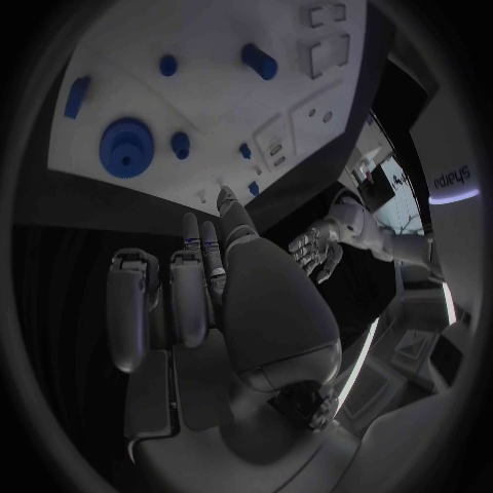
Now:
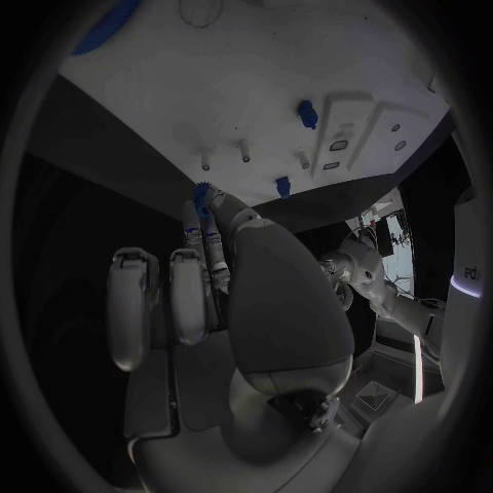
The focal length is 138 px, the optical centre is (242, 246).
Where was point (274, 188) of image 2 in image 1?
[249, 192]
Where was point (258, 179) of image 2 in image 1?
[236, 191]
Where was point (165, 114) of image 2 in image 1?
[177, 186]
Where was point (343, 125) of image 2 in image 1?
[270, 140]
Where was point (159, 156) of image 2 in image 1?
[177, 204]
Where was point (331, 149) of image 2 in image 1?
[271, 154]
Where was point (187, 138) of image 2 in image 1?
[190, 191]
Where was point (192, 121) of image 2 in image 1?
[190, 183]
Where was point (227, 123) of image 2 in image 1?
[207, 176]
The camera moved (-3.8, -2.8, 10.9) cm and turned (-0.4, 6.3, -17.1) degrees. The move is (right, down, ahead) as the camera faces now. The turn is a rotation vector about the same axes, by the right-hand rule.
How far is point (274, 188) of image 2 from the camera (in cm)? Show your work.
Same point in image 1: (249, 192)
Lens distortion: too large to triangulate
Depth by eye ≈ 21.8 cm
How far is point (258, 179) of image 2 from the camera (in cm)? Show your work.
Same point in image 1: (236, 191)
Lens distortion: too large to triangulate
Depth by eye ≈ 18.9 cm
